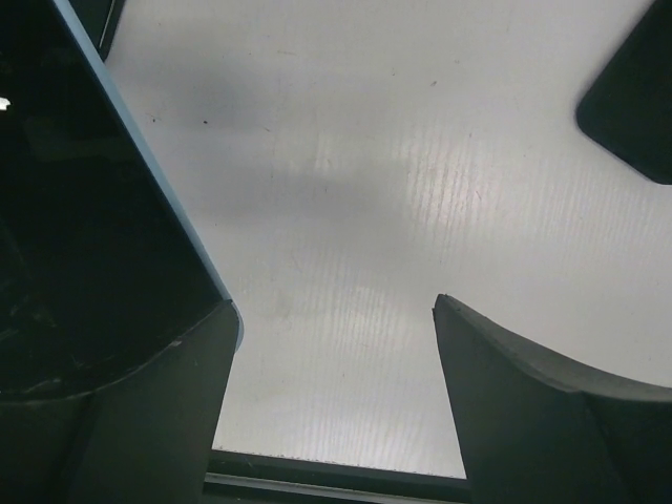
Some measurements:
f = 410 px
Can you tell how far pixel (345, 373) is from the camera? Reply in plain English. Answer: Pixel (345, 373) sits about 27.3cm away.
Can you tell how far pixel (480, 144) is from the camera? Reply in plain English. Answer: Pixel (480, 144) sits about 23.3cm away.
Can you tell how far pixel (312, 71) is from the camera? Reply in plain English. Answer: Pixel (312, 71) sits about 22.8cm away.
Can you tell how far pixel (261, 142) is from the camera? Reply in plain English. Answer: Pixel (261, 142) sits about 23.8cm away.
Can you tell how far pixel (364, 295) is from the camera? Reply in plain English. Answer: Pixel (364, 295) sits about 25.9cm away.
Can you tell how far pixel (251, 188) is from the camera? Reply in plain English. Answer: Pixel (251, 188) sits about 24.5cm away.
